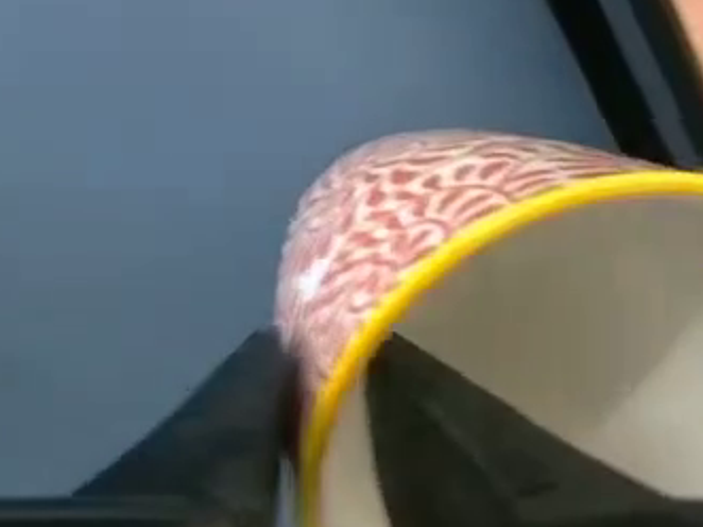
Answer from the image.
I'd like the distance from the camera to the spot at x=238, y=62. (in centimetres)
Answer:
It's about 17.6 cm away.
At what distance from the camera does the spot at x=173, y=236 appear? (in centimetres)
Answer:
18.7 cm, roughly.
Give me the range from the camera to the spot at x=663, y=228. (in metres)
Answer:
Somewhere near 0.111 m.
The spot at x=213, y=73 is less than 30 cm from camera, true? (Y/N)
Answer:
Y.
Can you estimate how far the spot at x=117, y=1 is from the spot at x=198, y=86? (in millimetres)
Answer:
About 29 mm, straight-line.
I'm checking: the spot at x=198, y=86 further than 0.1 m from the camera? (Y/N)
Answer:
Y.
